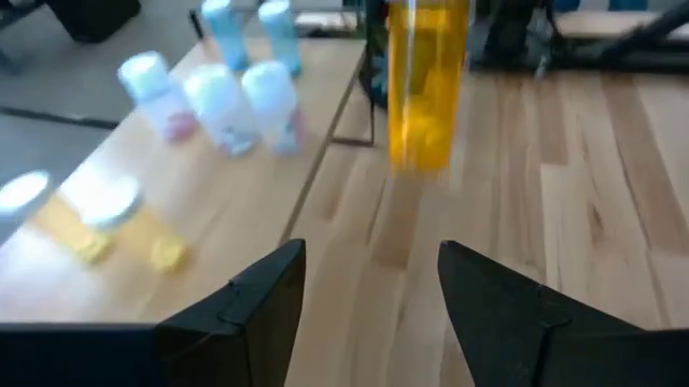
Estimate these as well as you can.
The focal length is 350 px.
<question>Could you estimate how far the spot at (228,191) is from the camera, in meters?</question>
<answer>0.26 meters.</answer>
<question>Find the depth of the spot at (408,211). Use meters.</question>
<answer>0.40 meters.</answer>
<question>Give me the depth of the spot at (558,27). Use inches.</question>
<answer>22 inches.</answer>
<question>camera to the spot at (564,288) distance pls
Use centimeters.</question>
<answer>33 centimeters.</answer>
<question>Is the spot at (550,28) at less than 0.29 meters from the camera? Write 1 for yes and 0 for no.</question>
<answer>0</answer>
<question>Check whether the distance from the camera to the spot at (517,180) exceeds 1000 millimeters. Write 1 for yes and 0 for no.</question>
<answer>0</answer>
